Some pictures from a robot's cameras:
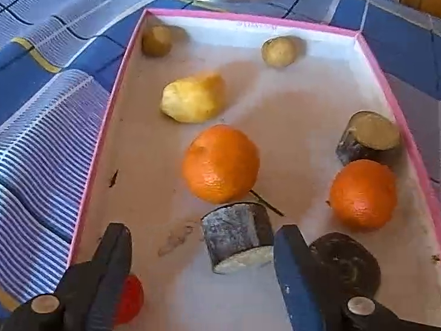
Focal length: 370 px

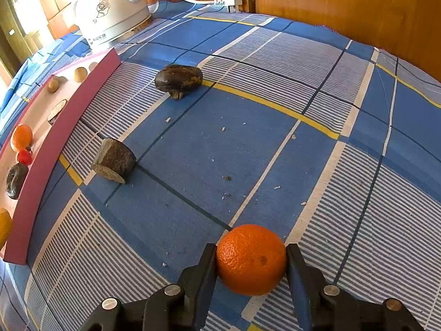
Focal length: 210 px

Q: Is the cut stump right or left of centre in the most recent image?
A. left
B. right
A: A
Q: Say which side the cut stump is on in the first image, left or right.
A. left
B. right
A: B
